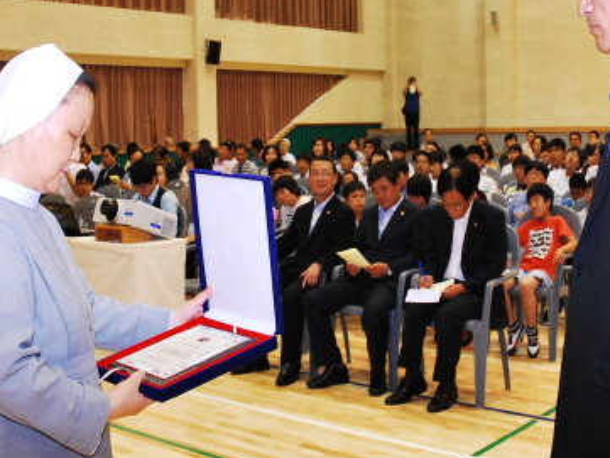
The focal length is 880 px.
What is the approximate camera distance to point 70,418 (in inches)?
69.1

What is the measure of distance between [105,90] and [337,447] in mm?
12725

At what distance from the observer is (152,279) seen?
6.61m

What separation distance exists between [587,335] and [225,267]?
1.12 m

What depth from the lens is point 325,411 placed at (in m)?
5.24

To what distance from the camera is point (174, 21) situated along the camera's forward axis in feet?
55.3

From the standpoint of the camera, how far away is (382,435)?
188 inches

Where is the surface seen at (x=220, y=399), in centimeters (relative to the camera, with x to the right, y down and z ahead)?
(-52, 106, 552)

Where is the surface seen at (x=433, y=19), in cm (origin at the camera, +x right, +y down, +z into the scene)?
(306, -500, 2080)

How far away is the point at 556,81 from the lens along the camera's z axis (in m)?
19.2

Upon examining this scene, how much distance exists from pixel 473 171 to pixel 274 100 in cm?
1405

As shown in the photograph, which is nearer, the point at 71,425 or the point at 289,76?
the point at 71,425

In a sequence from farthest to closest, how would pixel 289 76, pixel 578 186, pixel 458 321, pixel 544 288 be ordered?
pixel 289 76
pixel 578 186
pixel 544 288
pixel 458 321

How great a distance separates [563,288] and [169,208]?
11.1 feet

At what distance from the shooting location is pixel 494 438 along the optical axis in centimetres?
466

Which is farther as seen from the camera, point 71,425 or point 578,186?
point 578,186

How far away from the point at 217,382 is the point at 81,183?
17.1 ft

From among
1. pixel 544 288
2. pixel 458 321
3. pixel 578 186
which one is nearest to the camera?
pixel 458 321

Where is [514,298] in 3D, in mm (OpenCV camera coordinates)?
(1565, 516, 6573)

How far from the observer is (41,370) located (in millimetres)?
1718

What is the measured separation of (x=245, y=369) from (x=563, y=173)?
18.7 feet

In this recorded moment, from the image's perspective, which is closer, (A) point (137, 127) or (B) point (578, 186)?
(B) point (578, 186)

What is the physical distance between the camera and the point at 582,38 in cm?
1850
